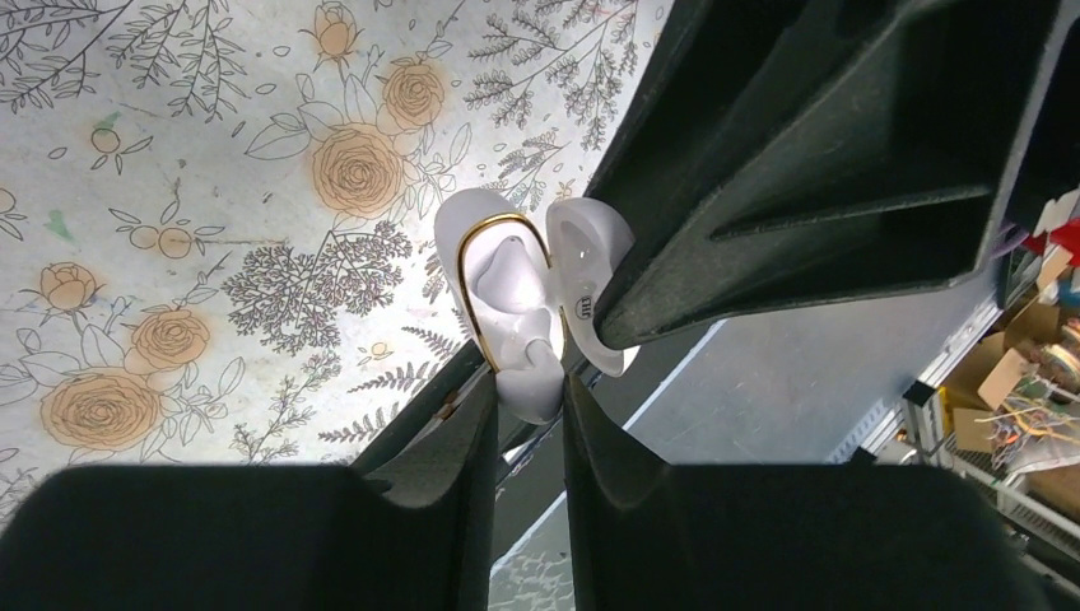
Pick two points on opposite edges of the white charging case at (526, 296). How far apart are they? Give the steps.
Physical size ≈ 4.1 cm
Opposite edges: (468, 322), (626, 254)
Size in pixels = √((626 − 468)² + (322 − 254)²) = 172 px
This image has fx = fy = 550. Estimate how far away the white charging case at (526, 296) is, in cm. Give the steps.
Depth = focal length × physical size / size in pixels = 550 × 4.1 / 172 = 13.1 cm
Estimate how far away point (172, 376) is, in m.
0.238
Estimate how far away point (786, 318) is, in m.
0.465
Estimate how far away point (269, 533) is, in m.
0.032
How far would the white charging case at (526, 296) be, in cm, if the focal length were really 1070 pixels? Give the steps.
Depth = focal length × physical size / size in pixels = 1070 × 4.1 / 172 = 25.5 cm
